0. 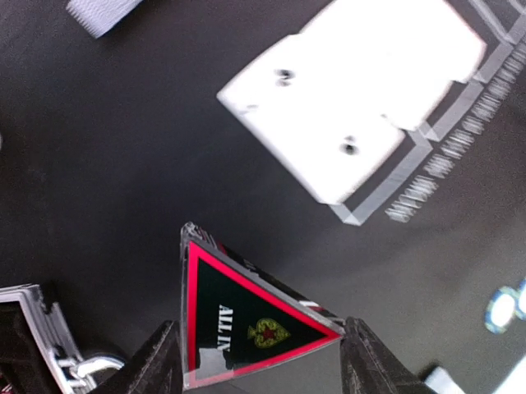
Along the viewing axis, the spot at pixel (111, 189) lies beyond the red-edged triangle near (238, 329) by 5.9 centimeters.
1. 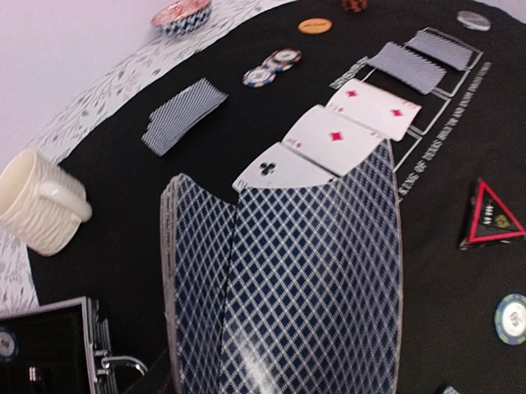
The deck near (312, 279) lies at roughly 8.0 centimeters from the camera.
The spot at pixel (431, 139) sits 22.8 centimeters from the camera.
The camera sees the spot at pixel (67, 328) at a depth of 18.4 centimeters.
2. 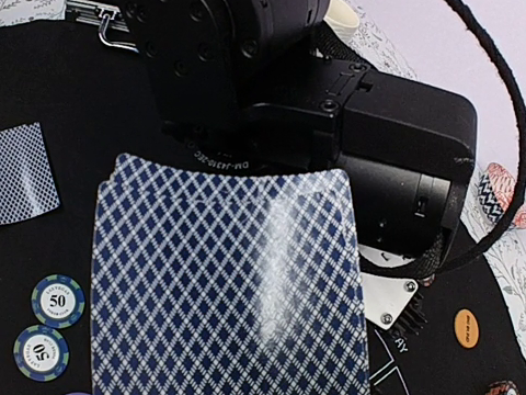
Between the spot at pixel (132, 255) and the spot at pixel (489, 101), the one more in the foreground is the spot at pixel (132, 255).
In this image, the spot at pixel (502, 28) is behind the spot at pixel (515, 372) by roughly 11.5 centimeters.
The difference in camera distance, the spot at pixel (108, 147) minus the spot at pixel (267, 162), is 15.8 centimeters.
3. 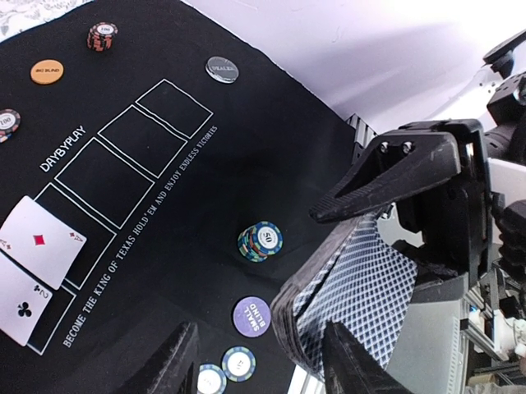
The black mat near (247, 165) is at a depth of 39.1 centimeters.
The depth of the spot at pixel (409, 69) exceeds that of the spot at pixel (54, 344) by 35.4 centimeters.
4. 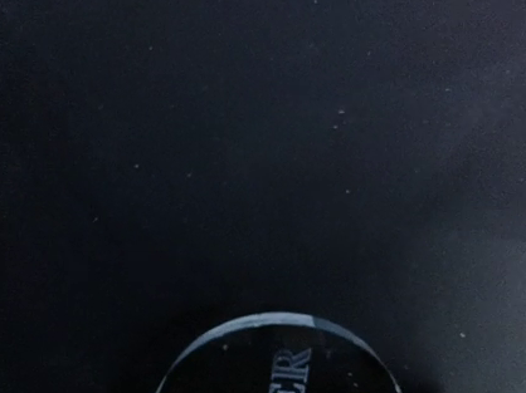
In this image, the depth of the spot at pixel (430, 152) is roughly 9.3 centimeters.
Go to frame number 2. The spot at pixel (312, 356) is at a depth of 7.3 centimeters.
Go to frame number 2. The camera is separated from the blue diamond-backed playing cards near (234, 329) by 7.2 centimeters.
